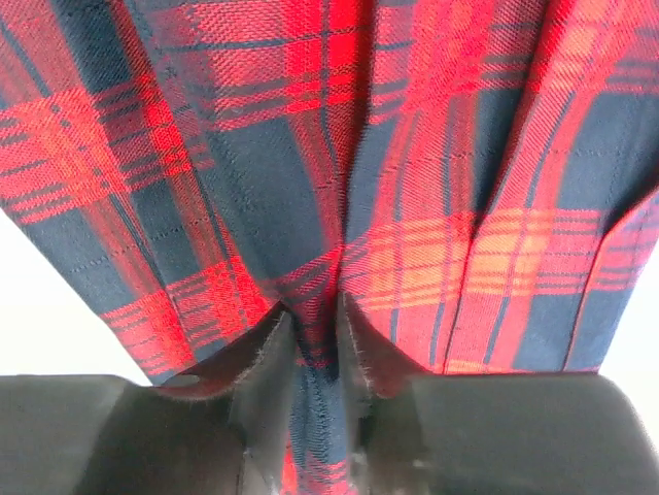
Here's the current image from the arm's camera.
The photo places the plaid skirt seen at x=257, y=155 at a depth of 127 mm.
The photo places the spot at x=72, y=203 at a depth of 140 mm.
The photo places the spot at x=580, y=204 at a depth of 163 mm.
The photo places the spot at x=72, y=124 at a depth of 126 mm.
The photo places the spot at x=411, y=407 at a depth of 33 mm.
